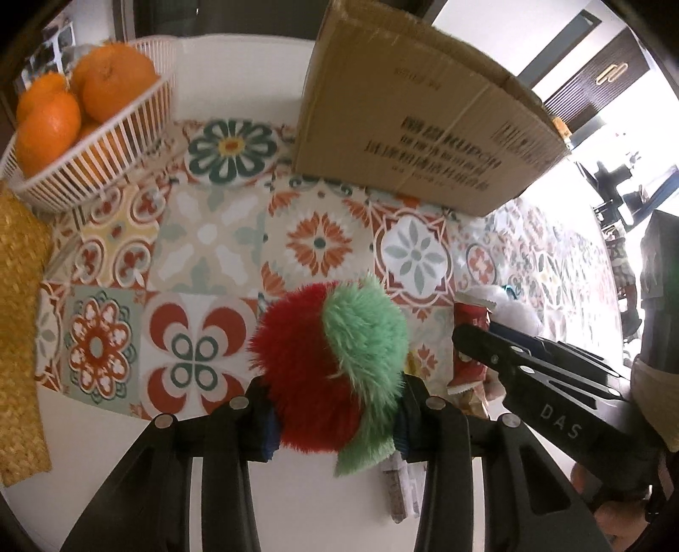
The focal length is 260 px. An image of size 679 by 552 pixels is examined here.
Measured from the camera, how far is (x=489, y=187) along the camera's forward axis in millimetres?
215

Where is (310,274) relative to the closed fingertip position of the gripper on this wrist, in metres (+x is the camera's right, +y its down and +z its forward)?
(-0.020, -0.046, 0.072)

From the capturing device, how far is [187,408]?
15.1cm

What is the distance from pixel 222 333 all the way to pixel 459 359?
0.535ft

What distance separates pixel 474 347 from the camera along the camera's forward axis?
0.135m

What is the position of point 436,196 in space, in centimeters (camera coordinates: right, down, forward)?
(10.2, -9.4, 24.3)

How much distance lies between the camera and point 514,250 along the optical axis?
0.292 meters

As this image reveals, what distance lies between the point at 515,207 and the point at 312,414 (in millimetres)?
413

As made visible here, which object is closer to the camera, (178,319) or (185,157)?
(178,319)

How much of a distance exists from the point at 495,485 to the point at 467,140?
8.41 inches

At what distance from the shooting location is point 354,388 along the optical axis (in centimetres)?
8.1

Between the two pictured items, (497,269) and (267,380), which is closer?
(267,380)

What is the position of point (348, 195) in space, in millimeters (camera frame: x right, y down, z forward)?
(11, -87, 233)

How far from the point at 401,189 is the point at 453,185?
53 millimetres

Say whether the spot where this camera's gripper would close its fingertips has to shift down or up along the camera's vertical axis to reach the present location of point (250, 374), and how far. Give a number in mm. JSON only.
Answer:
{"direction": "down", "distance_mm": 26}

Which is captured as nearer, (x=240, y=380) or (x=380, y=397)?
(x=380, y=397)

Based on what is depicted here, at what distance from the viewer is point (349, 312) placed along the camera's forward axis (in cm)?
8.6

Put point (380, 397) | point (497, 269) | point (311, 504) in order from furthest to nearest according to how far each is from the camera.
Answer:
1. point (497, 269)
2. point (311, 504)
3. point (380, 397)

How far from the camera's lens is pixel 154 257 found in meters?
0.170

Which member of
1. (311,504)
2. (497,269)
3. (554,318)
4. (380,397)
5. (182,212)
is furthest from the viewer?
(554,318)

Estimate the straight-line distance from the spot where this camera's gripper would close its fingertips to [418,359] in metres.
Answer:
0.109

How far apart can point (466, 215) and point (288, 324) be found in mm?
271

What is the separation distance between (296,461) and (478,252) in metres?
0.276

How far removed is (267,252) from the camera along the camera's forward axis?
0.198 meters

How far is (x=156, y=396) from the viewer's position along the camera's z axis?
146 mm

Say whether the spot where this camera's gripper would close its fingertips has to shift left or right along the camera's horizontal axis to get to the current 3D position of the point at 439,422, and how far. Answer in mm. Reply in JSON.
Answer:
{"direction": "right", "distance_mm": 31}

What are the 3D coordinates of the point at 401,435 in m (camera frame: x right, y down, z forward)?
(0.021, 0.047, 0.073)
